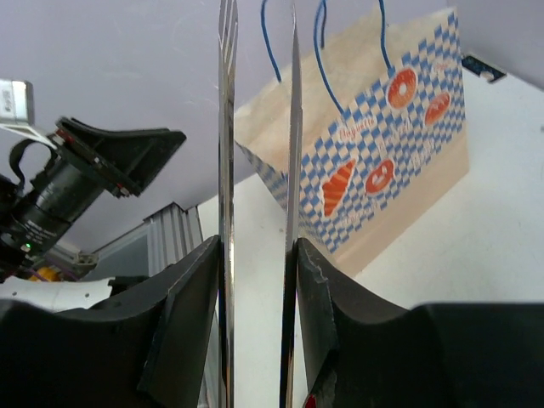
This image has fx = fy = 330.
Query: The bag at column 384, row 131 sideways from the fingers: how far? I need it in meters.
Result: 0.136 m to the right.
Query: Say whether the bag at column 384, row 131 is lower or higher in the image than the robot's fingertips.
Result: Higher.
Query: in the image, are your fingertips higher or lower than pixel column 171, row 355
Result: Higher.
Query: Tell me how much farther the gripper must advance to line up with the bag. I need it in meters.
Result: 0.234 m.
